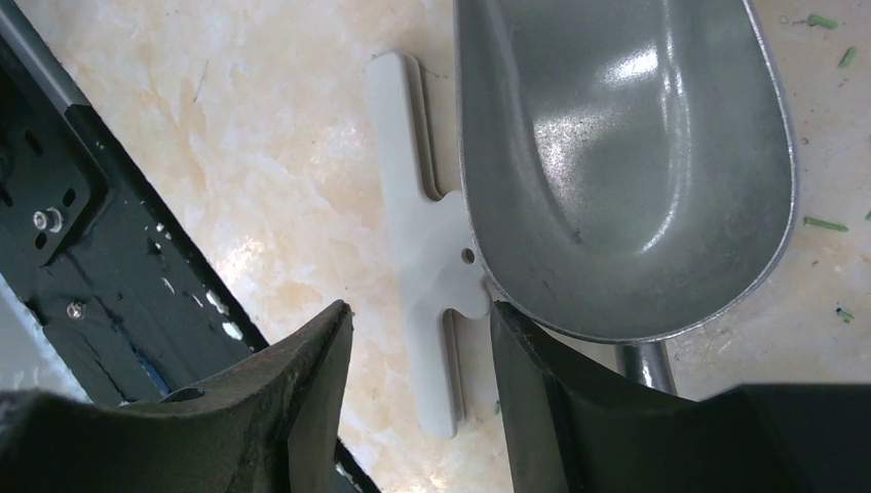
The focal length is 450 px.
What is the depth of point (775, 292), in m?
0.140
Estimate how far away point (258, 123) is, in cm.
19.5
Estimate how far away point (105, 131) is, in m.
0.228
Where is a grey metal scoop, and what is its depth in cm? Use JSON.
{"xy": [627, 144], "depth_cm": 14.2}
